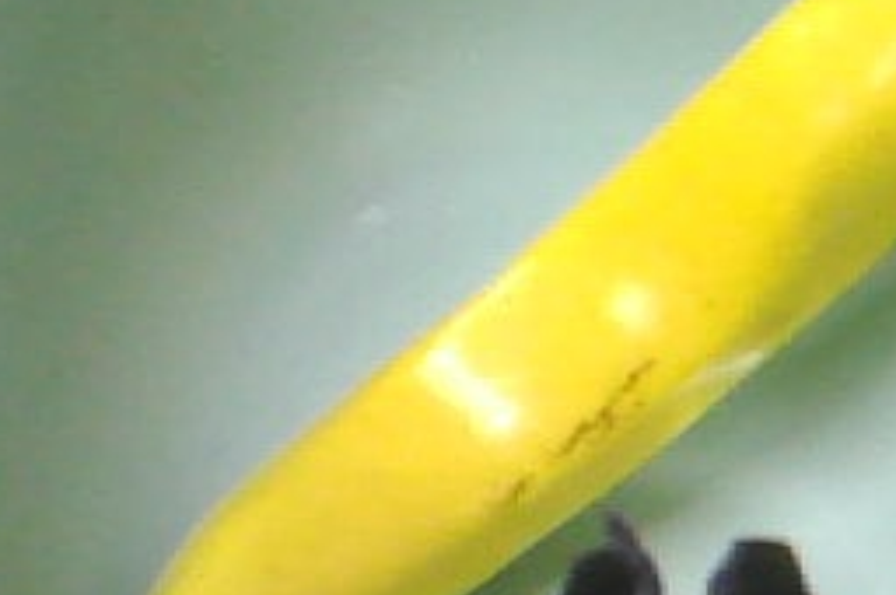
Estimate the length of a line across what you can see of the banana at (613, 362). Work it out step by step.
Actual size ≈ 3.8 cm
Edge pixels: (518, 253), (675, 432)
Apparent size = √((675 − 518)² + (432 − 253)²) = 238 px
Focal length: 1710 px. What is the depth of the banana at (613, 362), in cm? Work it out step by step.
Depth = focal length × actual size ÷ apparent size = 1710 × 3.8 ÷ 238 = 27.3 cm
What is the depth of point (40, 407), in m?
0.27
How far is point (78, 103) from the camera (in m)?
0.28
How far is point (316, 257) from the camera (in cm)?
31.2
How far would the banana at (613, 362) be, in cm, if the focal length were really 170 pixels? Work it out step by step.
Depth = focal length × actual size ÷ apparent size = 170 × 3.8 ÷ 238 = 2.7 cm
